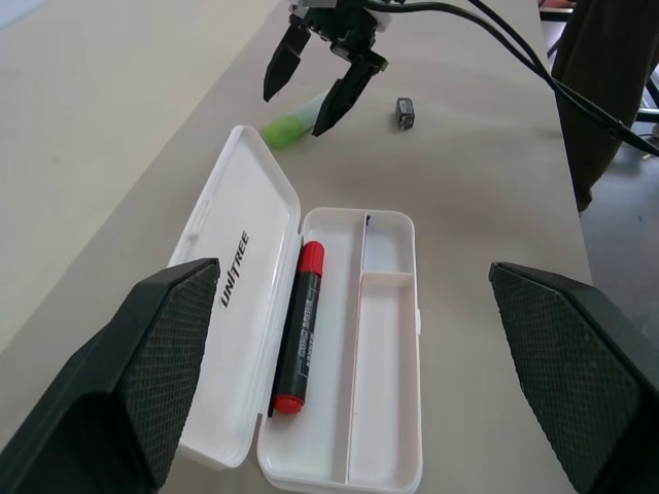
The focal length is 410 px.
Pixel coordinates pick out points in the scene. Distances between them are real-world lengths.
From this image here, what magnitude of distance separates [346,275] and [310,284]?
36 mm

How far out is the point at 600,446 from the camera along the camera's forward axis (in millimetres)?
63

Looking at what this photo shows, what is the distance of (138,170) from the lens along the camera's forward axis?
0.390 m

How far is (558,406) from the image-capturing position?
2.88 inches

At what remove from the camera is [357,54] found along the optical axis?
12.56 inches

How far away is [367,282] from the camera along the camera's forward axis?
0.966 feet

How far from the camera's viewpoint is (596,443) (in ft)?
0.209

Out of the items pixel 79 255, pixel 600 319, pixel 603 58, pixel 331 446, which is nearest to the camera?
pixel 600 319

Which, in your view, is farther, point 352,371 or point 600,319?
point 352,371

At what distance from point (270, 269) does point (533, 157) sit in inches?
10.93

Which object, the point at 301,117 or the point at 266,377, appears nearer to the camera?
the point at 266,377

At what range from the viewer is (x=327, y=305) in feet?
0.930

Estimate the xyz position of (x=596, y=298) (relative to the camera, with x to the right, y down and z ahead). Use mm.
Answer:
(47, 9, 71)

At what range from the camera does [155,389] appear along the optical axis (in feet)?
0.215

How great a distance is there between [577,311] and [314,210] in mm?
258

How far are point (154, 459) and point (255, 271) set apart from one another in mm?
182

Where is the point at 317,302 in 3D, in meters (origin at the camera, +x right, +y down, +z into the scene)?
(-0.008, 0.037, 0.275)
